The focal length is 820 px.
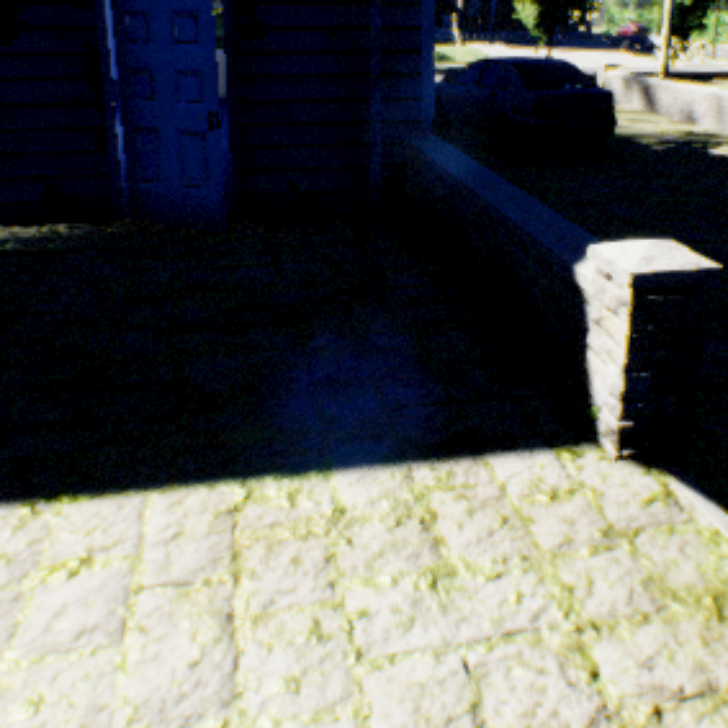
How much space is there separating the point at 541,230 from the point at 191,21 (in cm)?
408

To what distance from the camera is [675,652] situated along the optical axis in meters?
2.94

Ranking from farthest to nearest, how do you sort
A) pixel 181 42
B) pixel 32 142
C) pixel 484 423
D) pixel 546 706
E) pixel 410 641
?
pixel 32 142 → pixel 181 42 → pixel 484 423 → pixel 410 641 → pixel 546 706

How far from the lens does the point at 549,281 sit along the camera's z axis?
187 inches

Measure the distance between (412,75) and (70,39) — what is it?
3284 millimetres

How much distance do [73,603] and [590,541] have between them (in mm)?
2019

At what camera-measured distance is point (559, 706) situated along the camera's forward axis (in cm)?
275

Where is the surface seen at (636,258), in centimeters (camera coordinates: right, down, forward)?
(125, -50, 368)

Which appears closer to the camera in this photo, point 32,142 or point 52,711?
point 52,711

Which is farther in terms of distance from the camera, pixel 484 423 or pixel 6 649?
pixel 484 423

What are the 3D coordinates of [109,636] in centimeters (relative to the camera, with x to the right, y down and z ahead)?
(-88, 92, 306)

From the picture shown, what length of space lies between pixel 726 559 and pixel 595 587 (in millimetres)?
588

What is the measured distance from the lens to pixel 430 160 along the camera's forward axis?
286 inches

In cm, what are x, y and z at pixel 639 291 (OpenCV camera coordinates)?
(125, -34, 367)

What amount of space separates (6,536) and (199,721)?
1352 mm

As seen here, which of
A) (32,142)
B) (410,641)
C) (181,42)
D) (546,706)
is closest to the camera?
(546,706)

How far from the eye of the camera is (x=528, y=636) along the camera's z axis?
302 centimetres

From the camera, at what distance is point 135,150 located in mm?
7891

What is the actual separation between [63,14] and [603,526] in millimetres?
6607

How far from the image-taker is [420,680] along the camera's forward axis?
2854 millimetres

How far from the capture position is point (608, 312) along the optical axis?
3.92 meters

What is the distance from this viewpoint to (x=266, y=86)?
7.85m

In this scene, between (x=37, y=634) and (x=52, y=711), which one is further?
(x=37, y=634)
